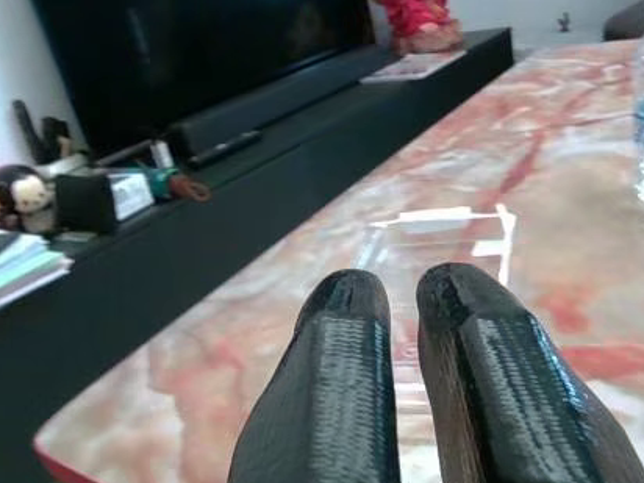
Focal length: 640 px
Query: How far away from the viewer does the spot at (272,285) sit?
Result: I'd say 44.0cm.
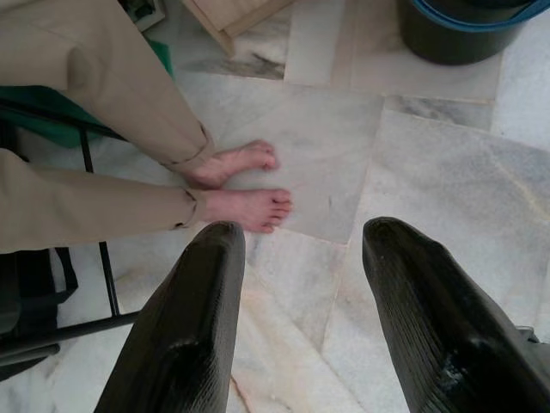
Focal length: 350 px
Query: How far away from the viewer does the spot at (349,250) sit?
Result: I'd say 68.2cm.
